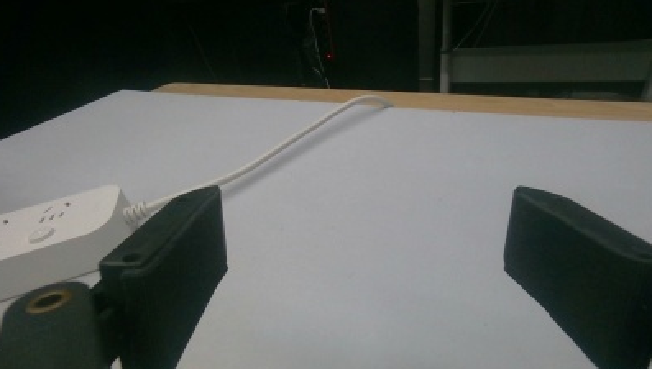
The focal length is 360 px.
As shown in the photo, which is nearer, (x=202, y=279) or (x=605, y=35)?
(x=202, y=279)

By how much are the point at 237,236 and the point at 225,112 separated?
28.1 centimetres

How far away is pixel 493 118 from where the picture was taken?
0.37 metres

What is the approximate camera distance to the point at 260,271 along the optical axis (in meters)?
0.23

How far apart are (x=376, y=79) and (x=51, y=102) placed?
157.2 cm

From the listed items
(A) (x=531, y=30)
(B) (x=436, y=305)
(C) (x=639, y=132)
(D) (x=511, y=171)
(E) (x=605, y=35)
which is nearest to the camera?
(B) (x=436, y=305)

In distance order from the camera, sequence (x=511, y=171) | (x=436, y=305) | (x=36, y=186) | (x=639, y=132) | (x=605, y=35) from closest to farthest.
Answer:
(x=436, y=305), (x=511, y=171), (x=639, y=132), (x=36, y=186), (x=605, y=35)

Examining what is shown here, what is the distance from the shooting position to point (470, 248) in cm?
22.2

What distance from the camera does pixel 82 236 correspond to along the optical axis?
0.24 metres

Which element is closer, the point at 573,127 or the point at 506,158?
the point at 506,158

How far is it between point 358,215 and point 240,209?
0.10 meters

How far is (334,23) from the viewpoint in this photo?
1.97 metres

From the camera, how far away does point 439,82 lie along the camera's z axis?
1846 mm

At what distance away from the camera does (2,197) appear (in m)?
0.37

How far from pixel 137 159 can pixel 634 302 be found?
0.43m

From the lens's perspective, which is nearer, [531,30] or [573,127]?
[573,127]

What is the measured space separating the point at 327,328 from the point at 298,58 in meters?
1.71

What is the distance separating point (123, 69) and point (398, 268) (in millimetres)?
1155

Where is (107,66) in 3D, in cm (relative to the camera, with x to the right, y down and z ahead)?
(-63.0, -34.1, 101.7)

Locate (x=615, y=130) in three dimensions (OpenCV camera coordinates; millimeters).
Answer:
(259, -49, 318)

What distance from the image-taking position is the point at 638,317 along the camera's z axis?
0.205 ft

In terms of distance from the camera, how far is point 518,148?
31.3 cm

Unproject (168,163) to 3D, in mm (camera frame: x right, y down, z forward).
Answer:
(-169, -23, 382)
